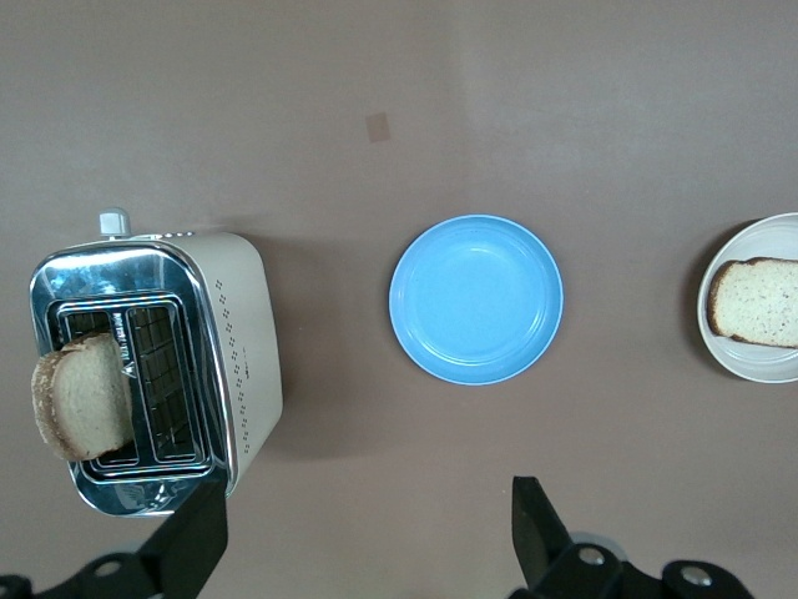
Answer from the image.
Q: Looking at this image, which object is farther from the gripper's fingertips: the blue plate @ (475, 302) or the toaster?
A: The blue plate
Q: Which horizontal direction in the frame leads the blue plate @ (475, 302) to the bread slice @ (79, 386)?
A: Left
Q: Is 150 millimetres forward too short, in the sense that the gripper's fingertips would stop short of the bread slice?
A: Yep
